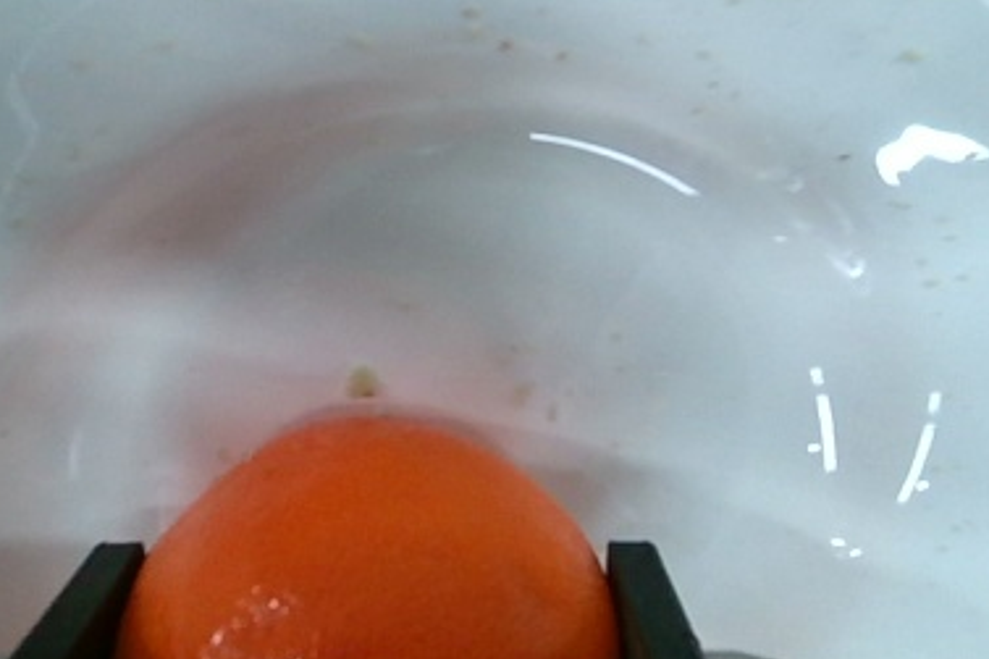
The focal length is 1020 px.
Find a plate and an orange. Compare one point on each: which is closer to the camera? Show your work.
Plate: at (596, 127), depth ≈ 14.8 cm
Orange: at (368, 631), depth ≈ 11.8 cm
Compare the depths: 11.8 < 14.8
Closer: orange
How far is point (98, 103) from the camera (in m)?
0.119
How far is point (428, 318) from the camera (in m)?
0.157
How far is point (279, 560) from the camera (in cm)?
12.4
